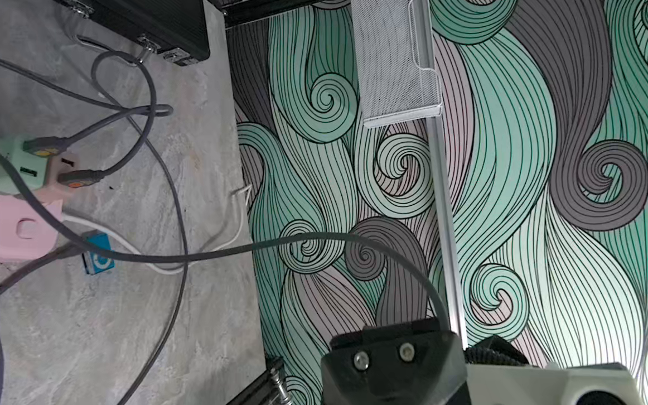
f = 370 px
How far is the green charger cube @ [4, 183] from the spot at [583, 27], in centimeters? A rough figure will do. 87 cm
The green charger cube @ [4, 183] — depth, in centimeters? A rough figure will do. 35 cm
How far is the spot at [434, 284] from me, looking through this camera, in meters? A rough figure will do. 0.75 m
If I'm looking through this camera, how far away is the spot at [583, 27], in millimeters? 663 mm
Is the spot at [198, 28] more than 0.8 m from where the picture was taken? nope
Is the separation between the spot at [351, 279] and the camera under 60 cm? nope
